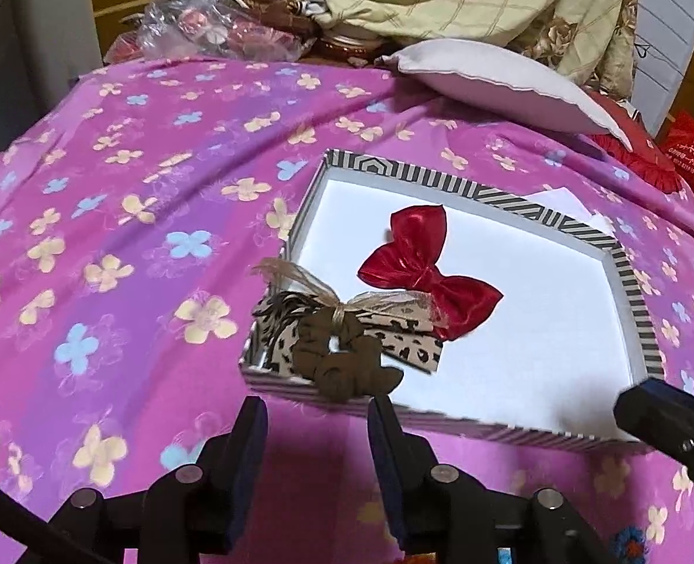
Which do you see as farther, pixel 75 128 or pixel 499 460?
pixel 75 128

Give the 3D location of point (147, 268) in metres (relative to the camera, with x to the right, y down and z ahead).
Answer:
(-0.160, -0.013, 0.258)

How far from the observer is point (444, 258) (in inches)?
11.86

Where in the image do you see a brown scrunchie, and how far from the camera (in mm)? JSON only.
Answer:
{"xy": [345, 361], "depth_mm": 176}

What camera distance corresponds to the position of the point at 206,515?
0.06 metres

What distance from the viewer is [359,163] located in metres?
0.33

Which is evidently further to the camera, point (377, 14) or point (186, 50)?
point (377, 14)

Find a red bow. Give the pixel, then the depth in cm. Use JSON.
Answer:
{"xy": [427, 269], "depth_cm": 26.2}

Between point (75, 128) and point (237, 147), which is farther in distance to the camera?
point (75, 128)

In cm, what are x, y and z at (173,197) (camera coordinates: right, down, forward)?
(-15.8, -8.1, 29.6)

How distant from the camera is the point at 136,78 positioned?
1.647ft

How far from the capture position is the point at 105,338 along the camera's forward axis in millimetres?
214

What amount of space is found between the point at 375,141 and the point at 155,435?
36.8cm

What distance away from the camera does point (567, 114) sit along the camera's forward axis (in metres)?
0.45

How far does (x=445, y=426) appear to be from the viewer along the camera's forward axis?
191 millimetres

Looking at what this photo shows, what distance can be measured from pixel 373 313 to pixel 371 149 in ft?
0.81

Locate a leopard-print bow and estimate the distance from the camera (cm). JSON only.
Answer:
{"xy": [411, 345], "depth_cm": 22.6}

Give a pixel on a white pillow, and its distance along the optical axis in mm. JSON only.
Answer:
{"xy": [500, 79], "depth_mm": 421}

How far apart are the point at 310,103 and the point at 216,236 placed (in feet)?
0.83

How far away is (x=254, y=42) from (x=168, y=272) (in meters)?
0.67

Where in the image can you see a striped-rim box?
[634,296]

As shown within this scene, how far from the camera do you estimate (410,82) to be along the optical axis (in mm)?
541
